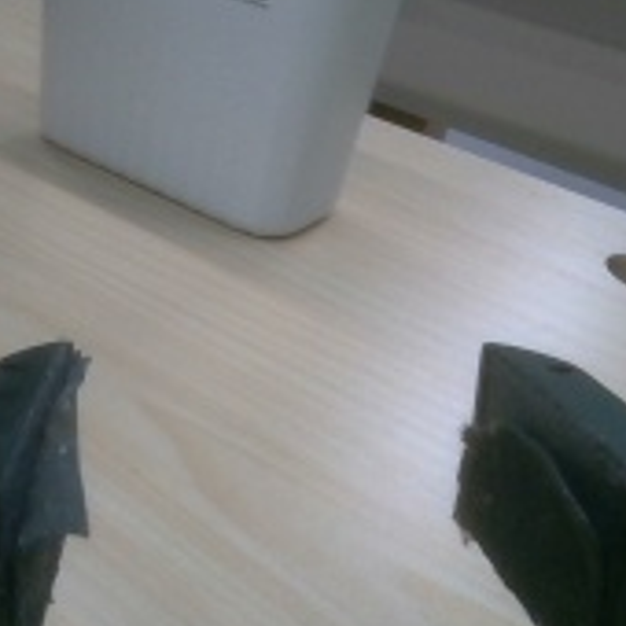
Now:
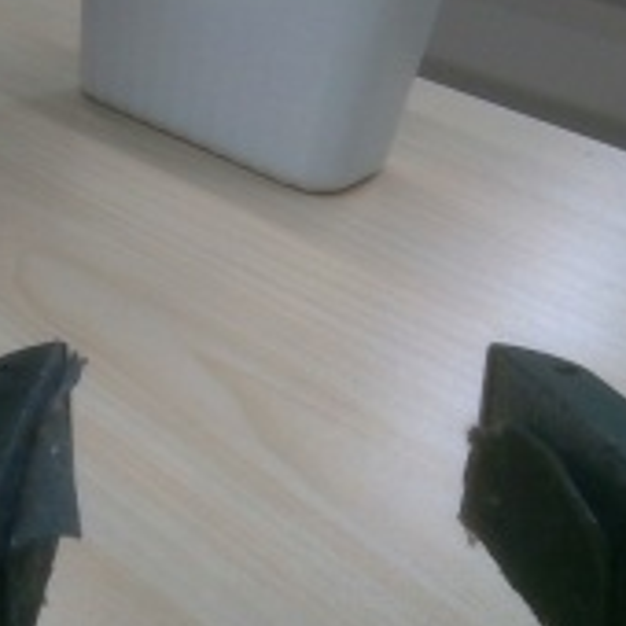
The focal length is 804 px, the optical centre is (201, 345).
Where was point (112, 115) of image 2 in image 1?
[71, 161]
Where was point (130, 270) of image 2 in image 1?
[81, 318]
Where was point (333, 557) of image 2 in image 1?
[262, 602]
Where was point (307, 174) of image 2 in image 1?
[257, 220]
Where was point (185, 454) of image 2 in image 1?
[125, 502]
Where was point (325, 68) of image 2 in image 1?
[272, 121]
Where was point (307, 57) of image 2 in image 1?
[254, 110]
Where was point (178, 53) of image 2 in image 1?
[133, 103]
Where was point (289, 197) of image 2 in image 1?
[239, 242]
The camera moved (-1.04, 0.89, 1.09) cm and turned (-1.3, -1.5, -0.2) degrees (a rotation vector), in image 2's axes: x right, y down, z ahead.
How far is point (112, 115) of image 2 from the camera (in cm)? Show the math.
In image 1: (71, 161)
Lens distortion: small
With the camera's turn undone = (71, 161) rotated by (1.3, 1.5, 0.2) degrees = (93, 142)
Parallax in y = 142 − 115 = 27 px
Pixels from centre = 142 − 345 = -203 px
Depth = (focal length × move down − pixels from centre × move ahead) ÷ parallax = (804 × 0.89 − (-203) × 1.09) ÷ 27 = (715.56 − (-221.27)) ÷ 27 = 936.83 ÷ 27 = 34.7 cm
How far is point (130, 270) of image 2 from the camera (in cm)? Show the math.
In image 1: (81, 318)
Lens distortion: small
With the camera's turn undone = (81, 318) rotated by (1.3, 1.5, 0.2) degrees = (102, 299)
Parallax in y = 299 − 270 = 29 px
Pixels from centre = 299 − 345 = -46 px
Depth = (focal length × move down − pixels from centre × move ahead) ÷ parallax = (804 × 0.89 − (-46) × 1.09) ÷ 29 = (715.56 − (-50.14)) ÷ 29 = 765.7 ÷ 29 = 26.4 cm
